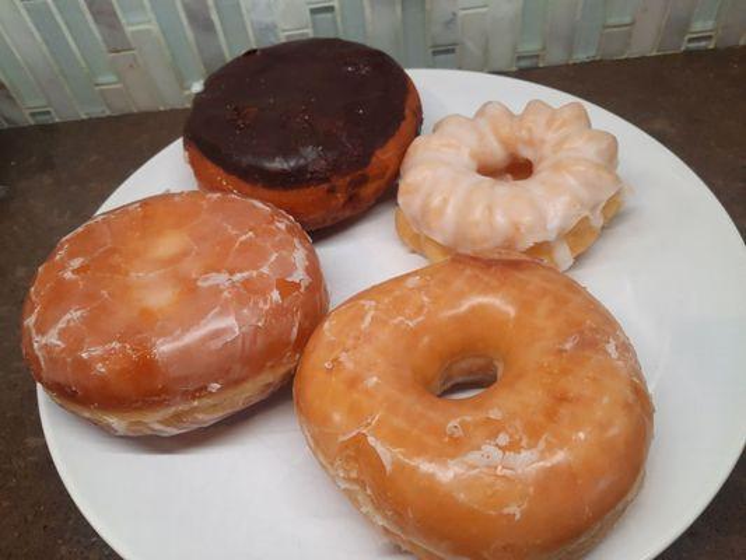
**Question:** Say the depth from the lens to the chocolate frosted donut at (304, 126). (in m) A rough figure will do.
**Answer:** It's 0.46 m away.

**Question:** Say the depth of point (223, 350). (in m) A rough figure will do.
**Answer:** It's 0.40 m away.

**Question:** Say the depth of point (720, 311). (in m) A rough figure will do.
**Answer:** It's 0.43 m away.

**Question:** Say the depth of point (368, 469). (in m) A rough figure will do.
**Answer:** It's 0.38 m away.

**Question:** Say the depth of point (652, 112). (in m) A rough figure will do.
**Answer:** It's 0.60 m away.

